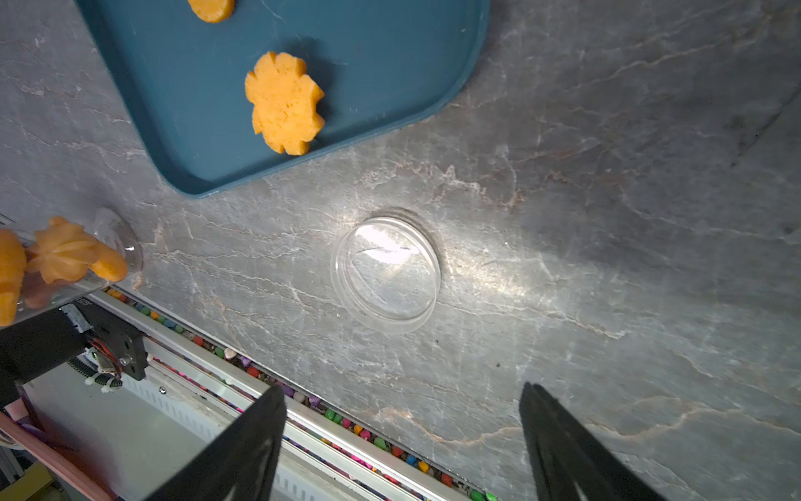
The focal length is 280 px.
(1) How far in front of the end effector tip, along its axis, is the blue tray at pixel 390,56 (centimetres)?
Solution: approximately 8.5 cm
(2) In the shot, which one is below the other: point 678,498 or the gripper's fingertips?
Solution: point 678,498
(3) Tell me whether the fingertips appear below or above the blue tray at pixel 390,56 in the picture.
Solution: below
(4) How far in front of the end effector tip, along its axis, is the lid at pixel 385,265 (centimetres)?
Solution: approximately 8.1 cm
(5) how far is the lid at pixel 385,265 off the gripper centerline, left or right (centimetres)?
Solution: left by 1.2 cm
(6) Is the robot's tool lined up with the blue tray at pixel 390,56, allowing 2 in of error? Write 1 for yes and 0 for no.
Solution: 0
